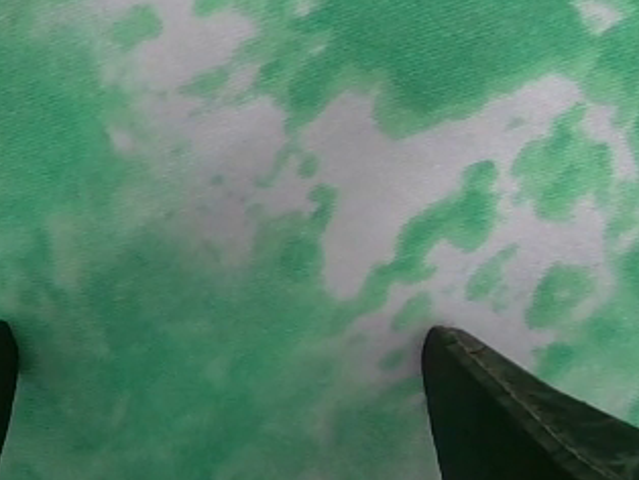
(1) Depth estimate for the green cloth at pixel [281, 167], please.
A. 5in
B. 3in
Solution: A. 5in
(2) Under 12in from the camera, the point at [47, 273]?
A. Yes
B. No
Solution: A. Yes
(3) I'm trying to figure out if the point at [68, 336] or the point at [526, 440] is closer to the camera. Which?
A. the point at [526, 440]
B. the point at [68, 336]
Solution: A. the point at [526, 440]
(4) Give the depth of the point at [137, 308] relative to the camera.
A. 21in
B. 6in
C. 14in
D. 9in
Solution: B. 6in
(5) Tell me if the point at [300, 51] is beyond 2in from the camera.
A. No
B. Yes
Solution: B. Yes
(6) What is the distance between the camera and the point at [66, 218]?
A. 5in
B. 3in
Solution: A. 5in
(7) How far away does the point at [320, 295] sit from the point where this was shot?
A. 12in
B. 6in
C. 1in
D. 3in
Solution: B. 6in
